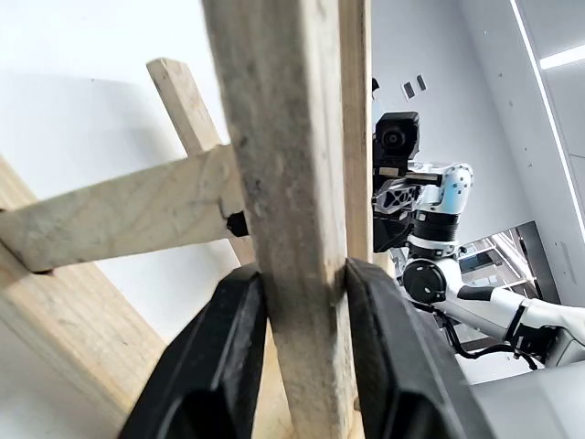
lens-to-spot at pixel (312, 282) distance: 7.6 cm
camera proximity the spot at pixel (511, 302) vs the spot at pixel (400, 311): The spot at pixel (400, 311)
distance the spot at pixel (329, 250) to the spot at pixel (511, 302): 37.1 cm
